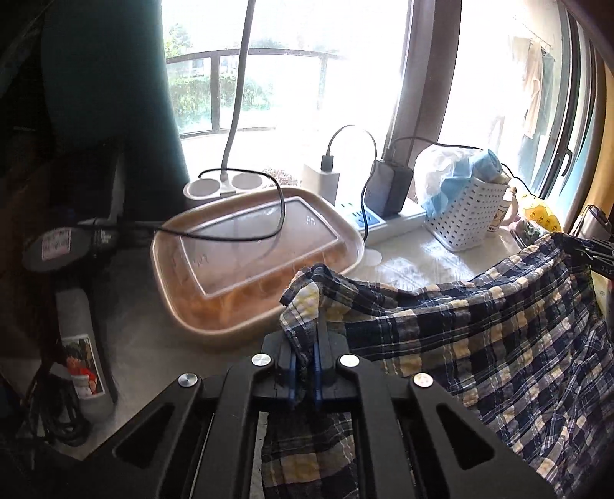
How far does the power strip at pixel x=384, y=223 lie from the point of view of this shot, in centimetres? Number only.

27.8

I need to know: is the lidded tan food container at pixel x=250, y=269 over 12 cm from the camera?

yes

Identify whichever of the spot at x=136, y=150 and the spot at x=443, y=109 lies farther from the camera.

spot at x=443, y=109

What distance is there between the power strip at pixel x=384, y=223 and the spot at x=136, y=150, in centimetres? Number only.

27.8

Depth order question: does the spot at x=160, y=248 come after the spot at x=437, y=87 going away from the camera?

no

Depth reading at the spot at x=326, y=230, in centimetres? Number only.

19.8

